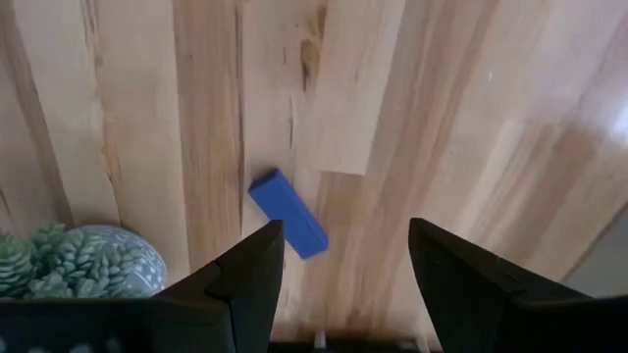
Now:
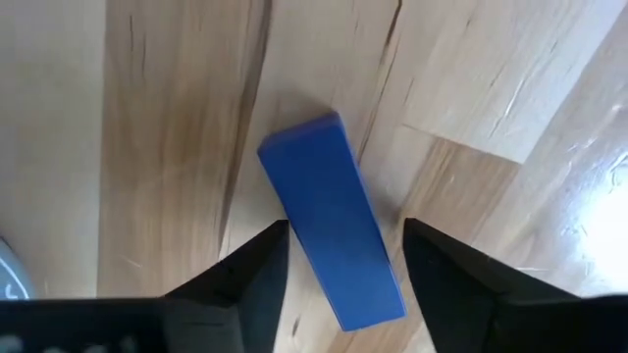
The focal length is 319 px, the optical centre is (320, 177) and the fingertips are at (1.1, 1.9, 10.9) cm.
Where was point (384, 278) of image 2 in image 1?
[313, 235]
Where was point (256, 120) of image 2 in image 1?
[246, 176]
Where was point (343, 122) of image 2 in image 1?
[282, 171]
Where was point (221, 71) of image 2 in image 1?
[227, 160]
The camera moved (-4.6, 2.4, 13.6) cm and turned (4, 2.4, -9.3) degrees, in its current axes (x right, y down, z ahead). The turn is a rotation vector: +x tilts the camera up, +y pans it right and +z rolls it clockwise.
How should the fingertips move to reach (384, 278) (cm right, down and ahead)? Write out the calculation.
Match in image 1: (313, 235)
Lens distortion: small
Corrected for the turn = (313, 235) rotated by (-4, -2.4, 9.3) degrees = (288, 255)
Shift in x = 288 - 384 = -96 px
Pixels from centre = 288 - 320 = -32 px
Depth = (focal length × move right - pixels from centre × move ahead) / shift = (319 × (-4.6) - (-32) × 13.6) / (-96) = (-1467.4 - (-435.2)) / (-96) = -1032.2 / (-96) = 10.8 cm
Right of the camera = (x - centre x) × depth / focal length = (384 - 320) × 10.8 / 319 = 2.2 cm
Down from the camera = (y - centre y) × depth / focal length = (278 - 177) × 10.8 / 319 = 3.4 cm
From the fingertips = (right, down, depth) - fingertips = (2.2, 3.4, 10.8) - (1.1, 1.9, 10.9) = (1.1, 1.5, -0.1) cm
Is that point where the fingertips would close? maybe
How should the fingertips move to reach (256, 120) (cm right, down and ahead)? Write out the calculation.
Match in image 1: (246, 176)
Lens distortion: small
Corrected for the turn = (246, 176) rotated by (-4, -2.4, 9.3) degrees = (231, 185)
Shift in y = 185 - 120 = 65 px
Pixels from centre = 185 - 177 = 8 px
Depth = (focal length × move down - pixels from centre × move ahead) / shift = (319 × 2.4 - 8 × 13.6) / 65 = (765.6 - 108.8) / 65 = 656.8 / 65 = 10.1 cm
Right of the camera = (x - centre x) × depth / focal length = (256 - 320) × 10.1 / 319 = -2.0 cm
Down from the camera = (y - centre y) × depth / focal length = (120 - 177) × 10.1 / 319 = -1.8 cm
From the fingertips = (right, down, depth) - fingertips = (-2.0, -1.8, 10.1) - (1.1, 1.9, 10.9) = (-3.1, -3.7, -0.8) cm
Is that point where the fingertips would close? no
